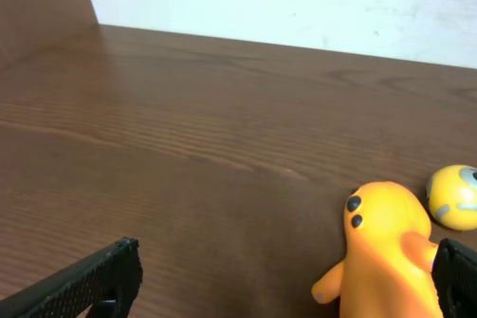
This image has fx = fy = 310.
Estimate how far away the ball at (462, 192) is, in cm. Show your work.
Actual size: about 5.7 cm
Opposite edges: (462, 164), (462, 230)
Apparent size = 230 - 164 = 66 px
Distance from the camera = focal length * actual size / apparent size = 310 * 5.7 / 66 = 26.8 cm
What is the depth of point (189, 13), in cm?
61.3
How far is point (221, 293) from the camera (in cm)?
23.3
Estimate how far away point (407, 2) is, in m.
0.513
